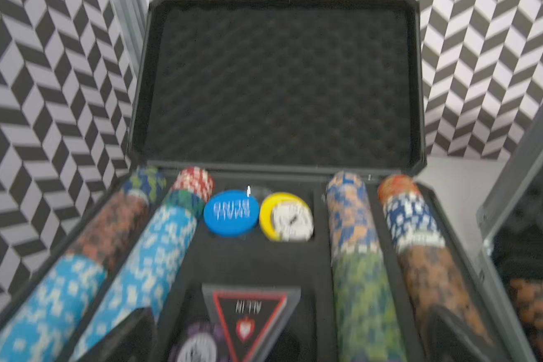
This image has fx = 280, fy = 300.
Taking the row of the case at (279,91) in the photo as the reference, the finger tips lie below it.
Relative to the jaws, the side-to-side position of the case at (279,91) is 2.4 cm right.
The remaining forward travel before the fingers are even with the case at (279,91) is 26.7 cm.
